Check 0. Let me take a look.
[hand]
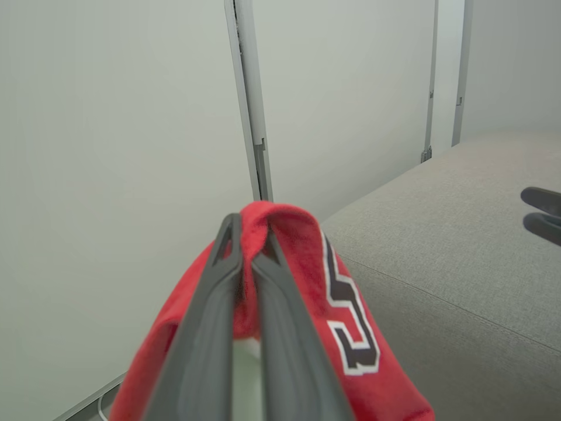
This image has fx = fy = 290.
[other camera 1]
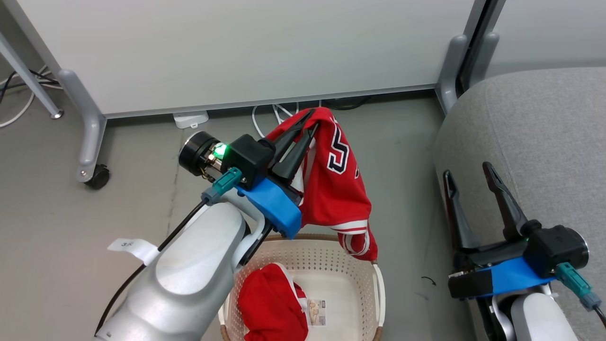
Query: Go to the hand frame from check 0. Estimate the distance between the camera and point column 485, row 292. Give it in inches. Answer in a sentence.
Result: Point column 485, row 292 lies at roughly 15.9 inches from the camera.
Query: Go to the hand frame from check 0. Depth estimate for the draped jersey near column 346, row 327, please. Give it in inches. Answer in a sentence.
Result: The camera's distance to the draped jersey near column 346, row 327 comes out to 3.9 inches.
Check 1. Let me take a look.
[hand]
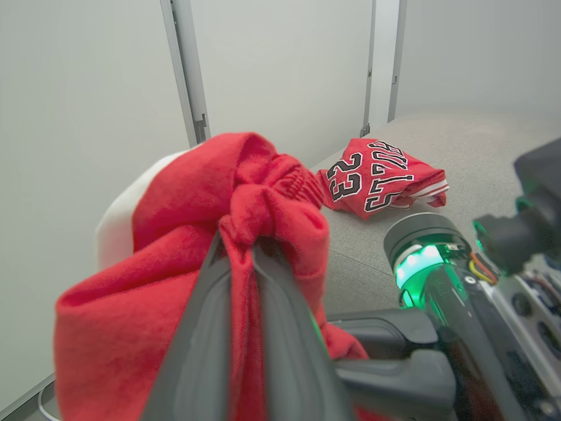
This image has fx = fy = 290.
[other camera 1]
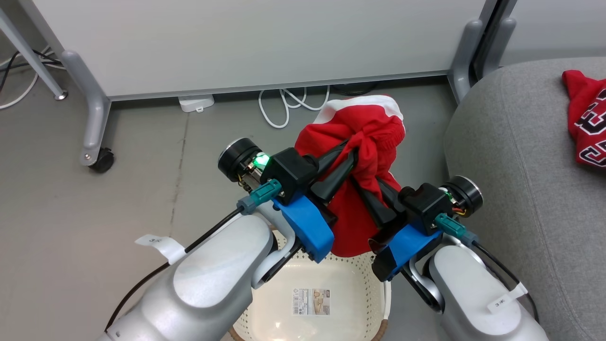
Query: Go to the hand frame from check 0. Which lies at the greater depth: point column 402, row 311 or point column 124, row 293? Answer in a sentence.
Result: Comparing how far point column 402, row 311 and point column 124, row 293 are from the camera, the farther is point column 124, row 293.
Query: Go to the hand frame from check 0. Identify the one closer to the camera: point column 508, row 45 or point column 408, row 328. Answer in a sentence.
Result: In the comparison between point column 508, row 45 and point column 408, row 328, the closer to the camera is point column 408, row 328.
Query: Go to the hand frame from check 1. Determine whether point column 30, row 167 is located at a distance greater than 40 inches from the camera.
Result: No
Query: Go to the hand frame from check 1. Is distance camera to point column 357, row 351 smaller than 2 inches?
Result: No
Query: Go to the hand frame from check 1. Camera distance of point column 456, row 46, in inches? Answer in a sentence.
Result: As far as I can tell, point column 456, row 46 is 44.0 inches from the camera.
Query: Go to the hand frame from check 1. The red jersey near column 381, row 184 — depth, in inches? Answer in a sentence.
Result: The red jersey near column 381, row 184 sits 18.1 inches from the camera.
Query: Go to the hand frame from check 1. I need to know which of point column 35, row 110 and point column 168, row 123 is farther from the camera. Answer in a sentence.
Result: Depth comparison of point column 35, row 110 and point column 168, row 123: the farther is point column 168, row 123.
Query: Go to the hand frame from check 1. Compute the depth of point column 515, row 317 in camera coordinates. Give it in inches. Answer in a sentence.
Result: The estimated depth of point column 515, row 317 from the camera is 3.9 inches.
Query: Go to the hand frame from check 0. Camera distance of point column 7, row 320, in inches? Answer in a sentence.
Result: Along the camera's viewing axis, point column 7, row 320 is 17.9 inches out.
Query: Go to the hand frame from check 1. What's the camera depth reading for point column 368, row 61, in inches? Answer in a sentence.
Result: The range from the camera to point column 368, row 61 is 53.3 inches.
